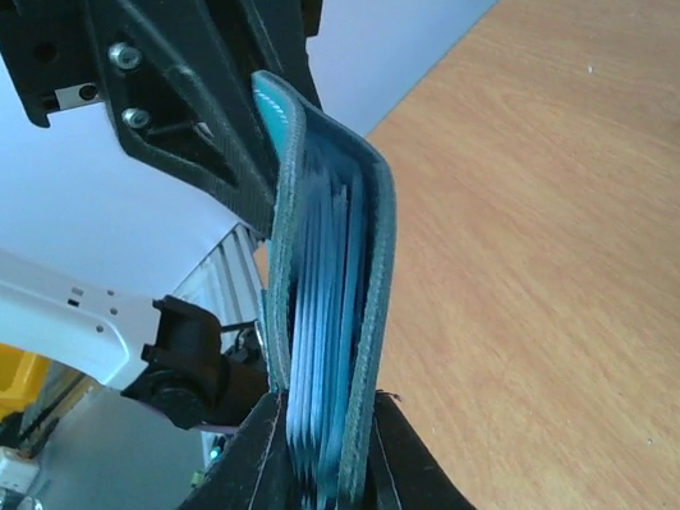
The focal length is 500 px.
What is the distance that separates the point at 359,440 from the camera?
0.075 metres

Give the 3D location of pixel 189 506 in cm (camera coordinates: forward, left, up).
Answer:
(5.7, 1.7, -2.8)

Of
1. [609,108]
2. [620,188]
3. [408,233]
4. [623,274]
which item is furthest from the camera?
[408,233]

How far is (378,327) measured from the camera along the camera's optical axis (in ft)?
0.262

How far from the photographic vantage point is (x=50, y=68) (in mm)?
144

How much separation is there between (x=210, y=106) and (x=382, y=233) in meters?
0.053

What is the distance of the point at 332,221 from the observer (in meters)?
0.087

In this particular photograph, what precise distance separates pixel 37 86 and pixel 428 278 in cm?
35.1

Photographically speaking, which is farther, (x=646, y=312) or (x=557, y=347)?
(x=557, y=347)

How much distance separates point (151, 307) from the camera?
405 mm

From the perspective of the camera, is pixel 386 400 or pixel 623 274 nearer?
pixel 386 400

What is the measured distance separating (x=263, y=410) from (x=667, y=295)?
0.312 metres

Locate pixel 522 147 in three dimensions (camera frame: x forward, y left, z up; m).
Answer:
(0.451, -0.163, 0.096)

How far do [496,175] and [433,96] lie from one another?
0.562 feet

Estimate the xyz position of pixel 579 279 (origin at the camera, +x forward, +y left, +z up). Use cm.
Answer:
(35.4, -16.6, -1.7)

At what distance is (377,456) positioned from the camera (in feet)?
0.235

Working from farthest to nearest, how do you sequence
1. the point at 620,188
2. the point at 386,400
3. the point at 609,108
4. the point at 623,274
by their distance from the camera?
the point at 609,108 > the point at 620,188 > the point at 623,274 > the point at 386,400

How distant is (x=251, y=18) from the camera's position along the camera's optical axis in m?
0.113

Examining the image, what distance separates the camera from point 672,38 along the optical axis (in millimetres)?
402

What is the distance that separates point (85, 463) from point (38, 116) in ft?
2.205

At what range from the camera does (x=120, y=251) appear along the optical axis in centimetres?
70.4

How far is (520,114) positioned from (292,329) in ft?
1.475

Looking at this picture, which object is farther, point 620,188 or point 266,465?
point 620,188
